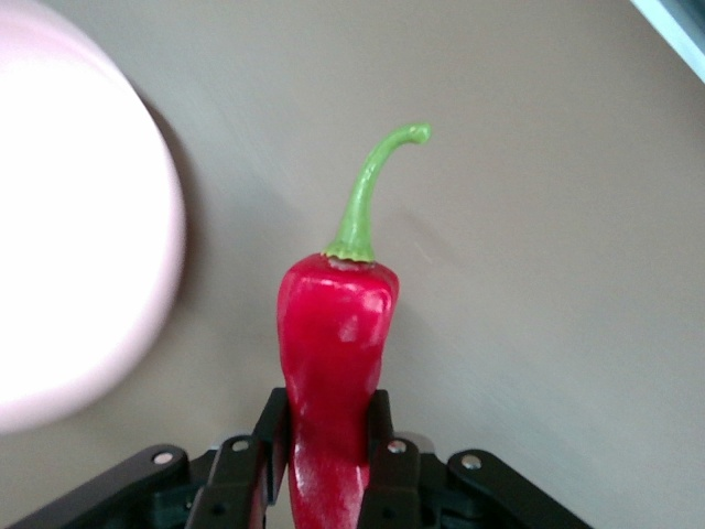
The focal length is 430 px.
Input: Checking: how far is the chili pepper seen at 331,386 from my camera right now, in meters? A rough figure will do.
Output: 0.13 meters.
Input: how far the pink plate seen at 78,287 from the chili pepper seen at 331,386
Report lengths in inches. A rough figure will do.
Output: 6 inches.
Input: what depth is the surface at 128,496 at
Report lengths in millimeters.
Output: 95 millimeters.
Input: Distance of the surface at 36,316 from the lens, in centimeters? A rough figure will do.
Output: 21 centimeters.
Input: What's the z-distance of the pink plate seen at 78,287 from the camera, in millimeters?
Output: 214 millimeters.
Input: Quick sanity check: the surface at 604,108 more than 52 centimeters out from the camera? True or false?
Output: False.
